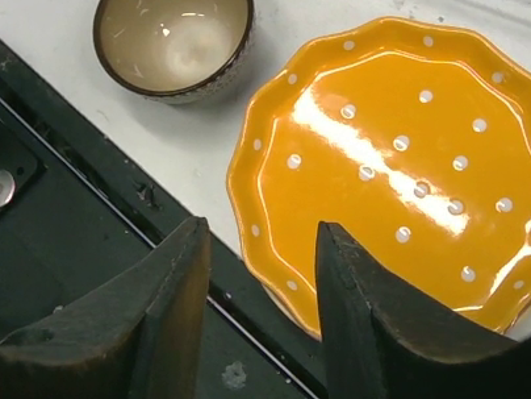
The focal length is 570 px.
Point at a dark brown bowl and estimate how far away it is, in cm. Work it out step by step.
Position in the image: (172, 16)
Endpoints: (100, 2), (247, 41)
Span in the image = sqrt((247 - 100)^2 + (41 - 2)^2) = 152 px
Physical span ≈ 10.6 cm
Distance from the camera = focal length * physical span / span in the image = 570 * 10.6 / 152 = 39.8 cm
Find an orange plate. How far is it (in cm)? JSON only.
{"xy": [401, 144], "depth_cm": 34.3}
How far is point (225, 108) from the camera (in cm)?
42.3
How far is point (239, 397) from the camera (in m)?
0.37
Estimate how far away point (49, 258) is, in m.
0.41
